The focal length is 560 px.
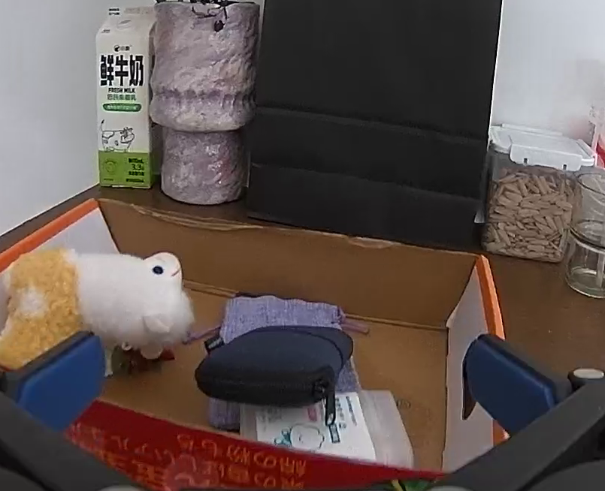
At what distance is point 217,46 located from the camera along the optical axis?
58.4 centimetres

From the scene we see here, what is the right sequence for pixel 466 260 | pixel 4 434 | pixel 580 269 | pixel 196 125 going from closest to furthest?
pixel 4 434
pixel 466 260
pixel 580 269
pixel 196 125

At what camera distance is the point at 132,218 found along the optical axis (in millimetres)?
464

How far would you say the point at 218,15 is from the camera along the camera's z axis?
566 millimetres

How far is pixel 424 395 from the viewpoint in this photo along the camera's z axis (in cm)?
37.1

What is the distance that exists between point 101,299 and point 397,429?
0.602 feet

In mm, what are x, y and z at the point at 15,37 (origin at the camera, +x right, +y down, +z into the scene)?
(-472, -336, 786)

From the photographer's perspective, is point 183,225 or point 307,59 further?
point 307,59

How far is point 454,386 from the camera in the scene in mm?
358

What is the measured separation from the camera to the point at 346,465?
0.726ft

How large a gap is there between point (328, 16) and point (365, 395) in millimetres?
407

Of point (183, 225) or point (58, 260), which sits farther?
point (183, 225)

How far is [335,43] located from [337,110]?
0.072 m

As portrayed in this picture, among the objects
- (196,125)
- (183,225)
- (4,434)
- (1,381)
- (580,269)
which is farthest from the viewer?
(196,125)

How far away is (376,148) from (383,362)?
259mm

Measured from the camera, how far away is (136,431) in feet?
0.793

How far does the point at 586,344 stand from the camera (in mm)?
434

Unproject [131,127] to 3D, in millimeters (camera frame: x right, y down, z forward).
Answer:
(-216, -148, 675)

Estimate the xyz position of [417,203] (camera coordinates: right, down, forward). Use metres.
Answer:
(0.122, -0.043, 0.584)

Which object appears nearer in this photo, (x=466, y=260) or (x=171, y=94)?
(x=466, y=260)

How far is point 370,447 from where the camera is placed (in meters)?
0.262

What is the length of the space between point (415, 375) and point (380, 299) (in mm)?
76

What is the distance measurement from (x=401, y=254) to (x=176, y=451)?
0.243 metres
